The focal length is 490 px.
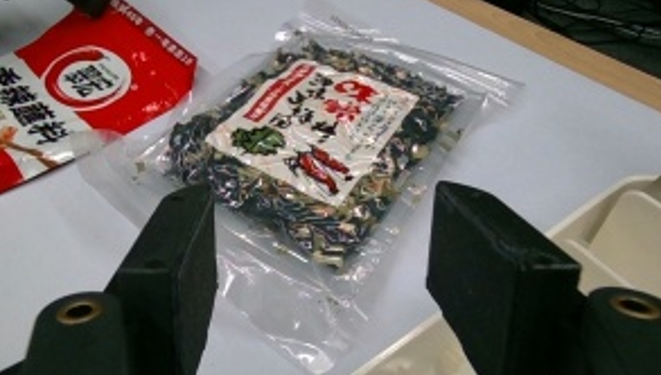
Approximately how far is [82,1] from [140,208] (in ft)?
0.755

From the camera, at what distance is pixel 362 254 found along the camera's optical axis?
10.41 inches

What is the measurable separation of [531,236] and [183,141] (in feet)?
0.858

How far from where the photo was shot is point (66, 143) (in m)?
0.323

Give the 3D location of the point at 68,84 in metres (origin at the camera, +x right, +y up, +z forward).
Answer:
(-0.207, 0.081, 0.369)

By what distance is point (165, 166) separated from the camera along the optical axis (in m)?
0.300

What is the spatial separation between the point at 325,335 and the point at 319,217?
2.58 inches

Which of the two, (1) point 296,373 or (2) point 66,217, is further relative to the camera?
(2) point 66,217

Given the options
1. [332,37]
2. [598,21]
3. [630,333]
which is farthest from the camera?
[598,21]

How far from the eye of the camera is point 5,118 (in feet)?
1.080

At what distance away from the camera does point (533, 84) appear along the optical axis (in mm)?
390

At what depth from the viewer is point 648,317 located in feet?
0.225

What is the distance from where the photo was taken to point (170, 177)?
295 mm

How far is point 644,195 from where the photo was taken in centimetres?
23.0

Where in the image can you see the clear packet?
[323, 127]

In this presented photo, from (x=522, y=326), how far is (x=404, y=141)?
25.3 cm

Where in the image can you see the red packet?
(16,107)

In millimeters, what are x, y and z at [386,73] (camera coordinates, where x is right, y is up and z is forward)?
(41, 85, 373)

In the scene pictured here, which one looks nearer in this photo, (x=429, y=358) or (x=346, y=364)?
(x=429, y=358)
